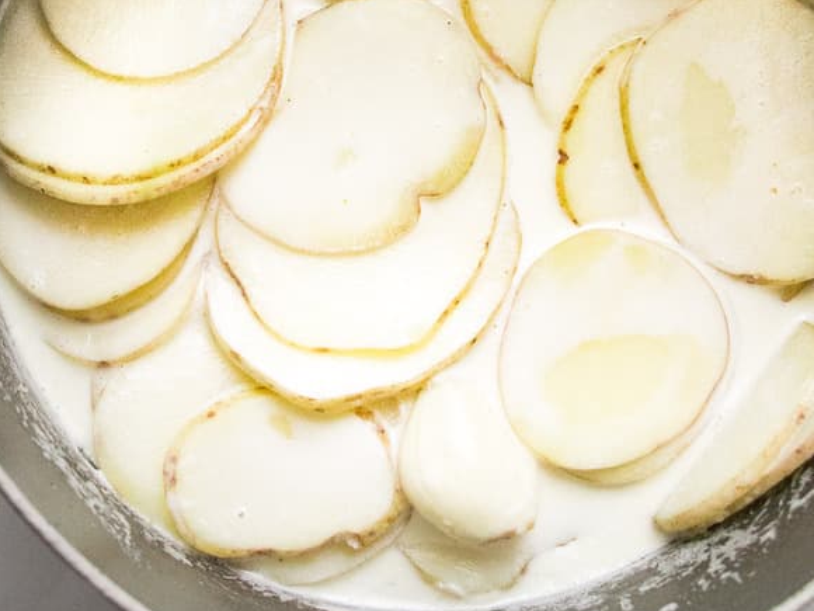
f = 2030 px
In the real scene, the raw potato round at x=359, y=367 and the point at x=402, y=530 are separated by 1.7 inches, point to point.
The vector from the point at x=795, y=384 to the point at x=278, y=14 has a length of 5.8 inches.
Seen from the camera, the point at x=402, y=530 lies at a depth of 18.8 inches.
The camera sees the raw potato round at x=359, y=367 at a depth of 18.4 inches.
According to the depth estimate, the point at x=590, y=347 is 18.6 inches from the camera.
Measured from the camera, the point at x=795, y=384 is 18.5 inches away.
